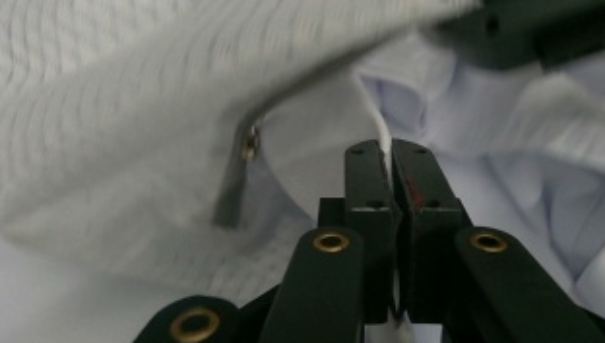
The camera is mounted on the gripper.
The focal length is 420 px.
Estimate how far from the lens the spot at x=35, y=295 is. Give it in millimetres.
167 millimetres
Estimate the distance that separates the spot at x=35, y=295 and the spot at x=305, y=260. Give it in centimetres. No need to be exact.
14 centimetres
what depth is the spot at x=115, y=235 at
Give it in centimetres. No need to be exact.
14 centimetres
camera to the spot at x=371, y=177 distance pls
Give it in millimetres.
86 millimetres
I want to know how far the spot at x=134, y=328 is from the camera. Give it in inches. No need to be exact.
7 inches
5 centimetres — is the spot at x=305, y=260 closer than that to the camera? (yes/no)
No
